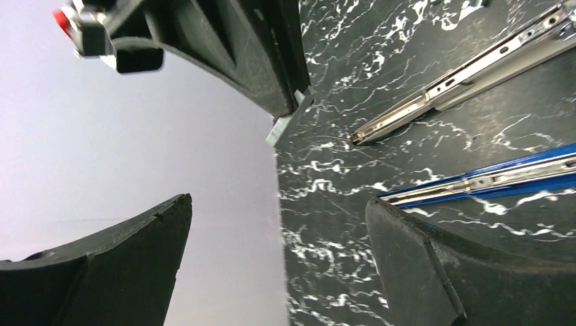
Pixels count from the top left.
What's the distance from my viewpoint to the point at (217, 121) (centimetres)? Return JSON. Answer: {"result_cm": 72.1}
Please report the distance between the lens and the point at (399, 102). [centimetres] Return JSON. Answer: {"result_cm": 37.5}
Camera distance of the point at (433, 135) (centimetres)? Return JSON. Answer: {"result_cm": 36.5}
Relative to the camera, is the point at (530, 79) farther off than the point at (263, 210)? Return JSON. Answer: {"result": false}
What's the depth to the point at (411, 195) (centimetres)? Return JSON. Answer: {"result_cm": 37.7}
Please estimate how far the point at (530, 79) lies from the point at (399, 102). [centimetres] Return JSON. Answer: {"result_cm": 13.2}
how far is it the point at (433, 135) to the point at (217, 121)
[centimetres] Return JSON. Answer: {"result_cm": 50.4}
